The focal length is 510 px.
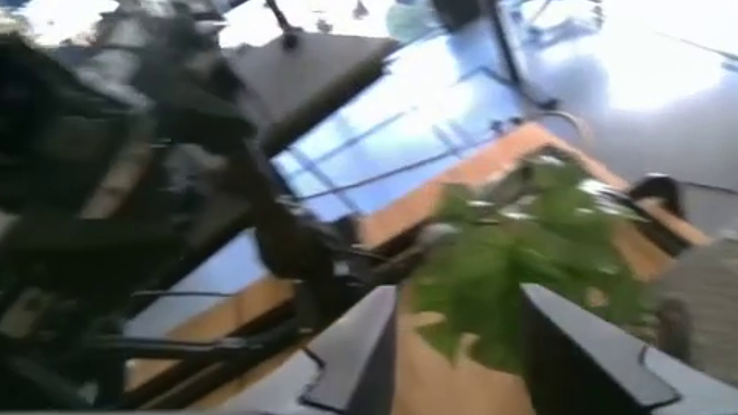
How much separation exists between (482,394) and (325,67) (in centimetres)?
82.0

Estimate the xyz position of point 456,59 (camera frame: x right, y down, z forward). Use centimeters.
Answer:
(58.2, -97.5, 329.9)

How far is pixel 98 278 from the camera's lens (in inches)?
9.63

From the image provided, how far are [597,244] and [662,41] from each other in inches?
101.98

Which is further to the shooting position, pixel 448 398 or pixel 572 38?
pixel 572 38

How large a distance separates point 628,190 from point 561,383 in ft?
1.873

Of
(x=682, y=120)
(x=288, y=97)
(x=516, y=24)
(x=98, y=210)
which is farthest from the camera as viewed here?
(x=516, y=24)

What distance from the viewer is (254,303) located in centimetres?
81.8

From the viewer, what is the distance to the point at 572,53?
2.700 m

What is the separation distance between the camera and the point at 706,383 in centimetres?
6.0

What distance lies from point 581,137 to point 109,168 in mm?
2154

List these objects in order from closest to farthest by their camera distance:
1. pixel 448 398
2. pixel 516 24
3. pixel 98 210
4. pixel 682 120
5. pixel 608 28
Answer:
1. pixel 98 210
2. pixel 448 398
3. pixel 682 120
4. pixel 608 28
5. pixel 516 24

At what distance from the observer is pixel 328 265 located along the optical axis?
2.198 ft

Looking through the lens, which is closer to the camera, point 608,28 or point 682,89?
point 682,89

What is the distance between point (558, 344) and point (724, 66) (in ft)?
8.372

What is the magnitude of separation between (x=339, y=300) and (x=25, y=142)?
47.5cm

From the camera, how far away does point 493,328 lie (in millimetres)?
352

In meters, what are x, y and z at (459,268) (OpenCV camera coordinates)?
(0.068, 0.045, 0.369)

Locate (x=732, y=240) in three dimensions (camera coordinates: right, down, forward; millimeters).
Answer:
(274, 24, 351)

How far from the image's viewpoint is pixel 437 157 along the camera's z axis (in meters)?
2.499

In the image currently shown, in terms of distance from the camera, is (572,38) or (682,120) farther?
(572,38)

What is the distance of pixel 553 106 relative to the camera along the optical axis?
2365 millimetres

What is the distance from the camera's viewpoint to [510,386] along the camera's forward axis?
1.638ft
